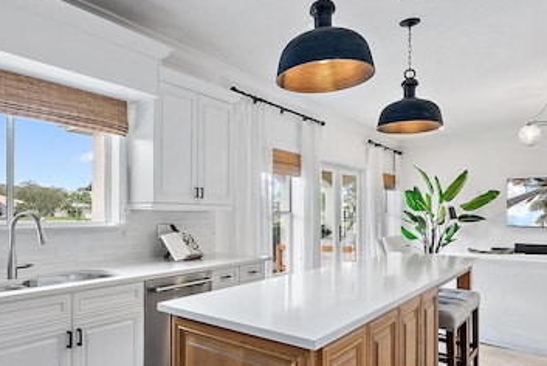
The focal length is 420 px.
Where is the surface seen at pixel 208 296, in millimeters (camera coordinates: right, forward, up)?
(-291, 1806, -503)

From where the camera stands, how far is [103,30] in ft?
8.35

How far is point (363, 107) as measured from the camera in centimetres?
557

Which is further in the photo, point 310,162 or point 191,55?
point 310,162

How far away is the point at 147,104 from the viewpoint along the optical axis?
3.02 meters

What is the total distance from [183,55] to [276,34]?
2.70 feet

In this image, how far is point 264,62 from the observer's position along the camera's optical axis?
12.9ft

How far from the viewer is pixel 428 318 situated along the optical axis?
2.30 meters

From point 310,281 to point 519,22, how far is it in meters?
2.52

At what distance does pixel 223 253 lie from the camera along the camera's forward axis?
396cm

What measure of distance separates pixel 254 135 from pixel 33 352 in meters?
2.79

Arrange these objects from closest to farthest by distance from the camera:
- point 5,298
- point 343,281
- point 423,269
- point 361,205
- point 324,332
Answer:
point 324,332 → point 5,298 → point 343,281 → point 423,269 → point 361,205

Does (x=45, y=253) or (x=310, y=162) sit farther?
(x=310, y=162)

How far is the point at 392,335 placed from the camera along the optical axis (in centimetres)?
183

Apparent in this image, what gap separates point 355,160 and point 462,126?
6.12 ft

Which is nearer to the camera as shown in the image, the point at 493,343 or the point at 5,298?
the point at 5,298

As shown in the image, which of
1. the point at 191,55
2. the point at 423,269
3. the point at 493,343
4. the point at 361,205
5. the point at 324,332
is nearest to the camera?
the point at 324,332

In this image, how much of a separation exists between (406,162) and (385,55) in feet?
15.7

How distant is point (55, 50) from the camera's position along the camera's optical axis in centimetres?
231

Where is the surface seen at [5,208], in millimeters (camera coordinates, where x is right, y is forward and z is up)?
(-1657, 2434, -158)

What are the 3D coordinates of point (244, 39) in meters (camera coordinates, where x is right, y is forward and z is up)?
(-0.25, 3.43, 1.13)

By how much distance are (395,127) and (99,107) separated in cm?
207

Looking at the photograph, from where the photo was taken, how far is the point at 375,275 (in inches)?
96.4
